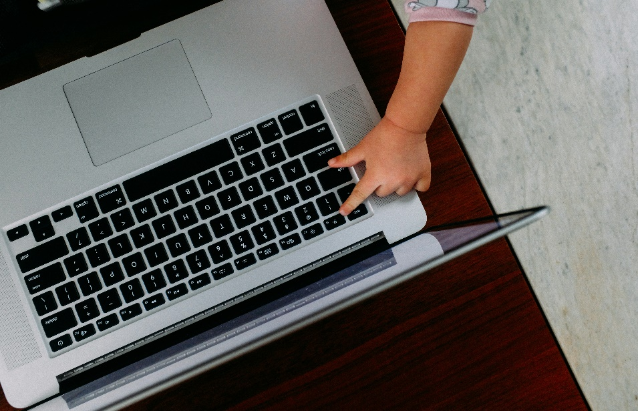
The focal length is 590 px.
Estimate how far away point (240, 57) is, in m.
0.496
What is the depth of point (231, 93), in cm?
49.4
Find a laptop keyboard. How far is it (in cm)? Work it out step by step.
Pixel: (183, 225)
Opposite edges: (31, 297), (341, 151)
Apparent span = √((341 − 31)² + (297 − 151)²) = 343 px
Physical span ≈ 27.5 cm
Distance from the camera = focal length × physical span / apparent span = 590 × 27.5 / 343 = 47.3 cm
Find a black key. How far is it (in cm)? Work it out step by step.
Pixel: (178, 169)
Opposite edges: (127, 192), (230, 147)
Apparent span = √((230 − 127)² + (192 − 147)²) = 112 px
Physical span ≈ 9.2 cm
Distance from the camera = focal length × physical span / apparent span = 590 × 9.2 / 112 = 48.5 cm
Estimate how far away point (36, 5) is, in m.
0.502
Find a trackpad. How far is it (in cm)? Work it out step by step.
Pixel: (136, 101)
Opposite edges: (77, 125), (195, 79)
Apparent span = √((195 − 77)² + (125 − 79)²) = 127 px
Physical span ≈ 10.6 cm
Distance from the camera = focal length × physical span / apparent span = 590 × 10.6 / 127 = 49.2 cm
